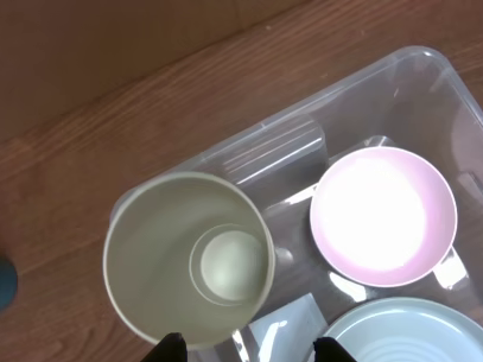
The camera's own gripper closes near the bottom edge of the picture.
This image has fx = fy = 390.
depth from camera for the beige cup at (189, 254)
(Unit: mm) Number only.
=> 330
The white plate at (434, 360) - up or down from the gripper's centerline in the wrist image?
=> down
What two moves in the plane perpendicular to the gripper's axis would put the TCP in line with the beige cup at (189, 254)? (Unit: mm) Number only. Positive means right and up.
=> -54, -103
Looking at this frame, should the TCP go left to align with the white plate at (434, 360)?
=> Nope.
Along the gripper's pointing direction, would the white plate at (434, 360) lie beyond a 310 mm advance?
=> Nope.
